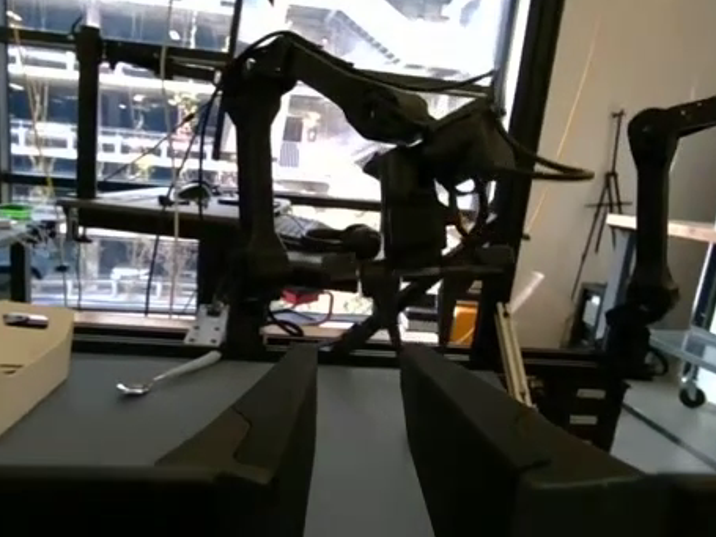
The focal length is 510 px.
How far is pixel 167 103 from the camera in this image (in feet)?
9.765

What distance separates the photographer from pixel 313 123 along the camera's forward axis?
3.352 m

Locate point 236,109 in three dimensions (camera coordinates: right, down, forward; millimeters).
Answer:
(-165, -216, 680)

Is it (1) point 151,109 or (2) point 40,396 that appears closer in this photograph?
(2) point 40,396

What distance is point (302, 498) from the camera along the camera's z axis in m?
0.082

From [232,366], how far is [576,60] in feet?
10.596

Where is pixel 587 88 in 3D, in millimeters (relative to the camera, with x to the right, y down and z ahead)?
(1386, -1092, 3241)

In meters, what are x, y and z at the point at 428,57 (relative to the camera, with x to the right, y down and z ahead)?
(0.461, -1.405, 3.460)

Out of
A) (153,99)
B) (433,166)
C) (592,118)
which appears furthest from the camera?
(592,118)

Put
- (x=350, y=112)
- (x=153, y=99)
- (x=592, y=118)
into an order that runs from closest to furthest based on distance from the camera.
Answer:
(x=350, y=112)
(x=153, y=99)
(x=592, y=118)

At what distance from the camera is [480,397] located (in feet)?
0.264

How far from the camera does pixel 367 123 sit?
53.5cm

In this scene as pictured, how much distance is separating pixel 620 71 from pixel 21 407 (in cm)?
362.5

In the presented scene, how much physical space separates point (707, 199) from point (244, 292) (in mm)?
3349

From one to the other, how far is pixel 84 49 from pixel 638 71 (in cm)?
323.3

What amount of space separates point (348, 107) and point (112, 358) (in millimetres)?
441

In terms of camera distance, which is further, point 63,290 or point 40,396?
point 63,290

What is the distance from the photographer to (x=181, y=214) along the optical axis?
44.23 inches

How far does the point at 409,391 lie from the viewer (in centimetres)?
9.9

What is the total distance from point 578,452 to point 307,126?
3.442 m

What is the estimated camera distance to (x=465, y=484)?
2.92 inches

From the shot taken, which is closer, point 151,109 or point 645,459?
point 645,459

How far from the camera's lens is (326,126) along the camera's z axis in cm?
337.0
